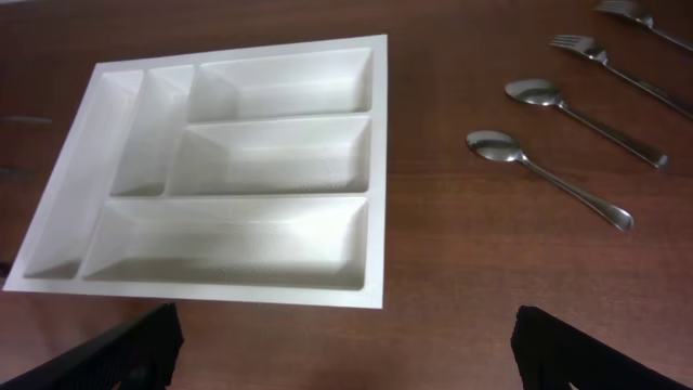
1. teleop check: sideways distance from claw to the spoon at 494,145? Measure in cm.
17.5 right
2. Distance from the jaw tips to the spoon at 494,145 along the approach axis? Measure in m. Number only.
0.327
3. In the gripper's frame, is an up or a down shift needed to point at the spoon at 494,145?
down
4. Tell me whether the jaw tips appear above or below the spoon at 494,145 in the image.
below
